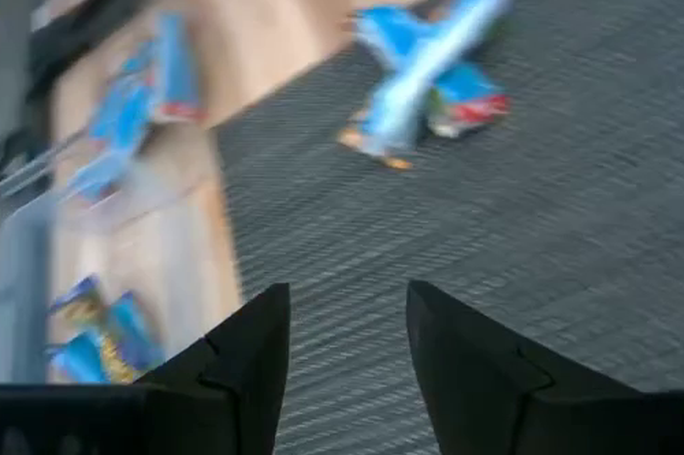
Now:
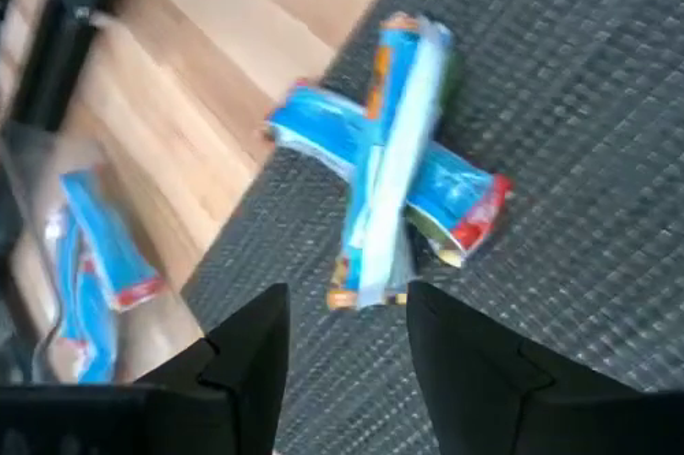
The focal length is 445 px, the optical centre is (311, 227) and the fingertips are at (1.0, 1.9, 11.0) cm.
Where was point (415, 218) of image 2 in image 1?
[433, 98]
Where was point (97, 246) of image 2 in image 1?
[168, 66]
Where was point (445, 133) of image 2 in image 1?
[480, 53]
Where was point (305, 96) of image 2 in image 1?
[387, 13]
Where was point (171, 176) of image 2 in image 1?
[248, 42]
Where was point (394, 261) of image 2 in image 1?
[404, 128]
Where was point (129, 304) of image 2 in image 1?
[172, 114]
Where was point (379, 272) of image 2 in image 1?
[390, 131]
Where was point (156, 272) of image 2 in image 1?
[200, 105]
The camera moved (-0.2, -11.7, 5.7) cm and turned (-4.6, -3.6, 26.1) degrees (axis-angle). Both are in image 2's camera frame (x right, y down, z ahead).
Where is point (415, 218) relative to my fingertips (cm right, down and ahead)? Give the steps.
Same point in image 1: (433, 98)
Lens distortion: small
Without the rotation = (433, 98) rotated by (4.6, 3.6, -26.1) degrees = (386, 8)
Disparity in y = 8 - 218 = -210 px
Pixels from centre = 8 - 227 = -219 px
Depth = (focal length * move down - pixels from centre * move ahead) / disparity = (445 * (-11.7) - (-219) * 5.7) / (-210) = (-5206.5 - (-1248.3)) / (-210) = -3958.2 / (-210) = 18.8 cm
Right of the camera = (x - centre x) * depth / focal length = (415 - 311) * 18.8 / 445 = 4.4 cm
Down from the camera = (y - centre y) * depth / focal length = (218 - 227) * 18.8 / 445 = -0.4 cm
From the fingertips = (right, down, depth) - fingertips = (4.4, -0.4, 18.8) - (1.0, 1.9, 11.0) = (3.4, -2.3, 7.8) cm
If I closed now, would that point be between the fingertips? no
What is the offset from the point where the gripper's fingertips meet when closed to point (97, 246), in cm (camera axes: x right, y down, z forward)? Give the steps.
Same point in image 1: (168, 66)
Lens distortion: small
Without the rotation = (168, 66) rotated by (4.6, 3.6, -26.1) degrees = (130, 104)
Disparity in y = 104 - 246 = -142 px
Pixels from centre = 104 - 227 = -123 px
Depth = (focal length * move down - pixels from centre * move ahead) / disparity = (445 * (-11.7) - (-123) * 5.7) / (-142) = (-5206.5 - (-701.1)) / (-142) = -4505.4 / (-142) = 31.7 cm
Right of the camera = (x - centre x) * depth / focal length = (97 - 311) * 31.7 / 445 = -15.2 cm
Down from the camera = (y - centre y) * depth / focal length = (246 - 227) * 31.7 / 445 = 1.4 cm
From the fingertips = (right, down, depth) - fingertips = (-15.2, 1.4, 31.7) - (1.0, 1.9, 11.0) = (-16.2, -0.5, 20.7) cm
If I closed now, would that point be between the fingertips? no
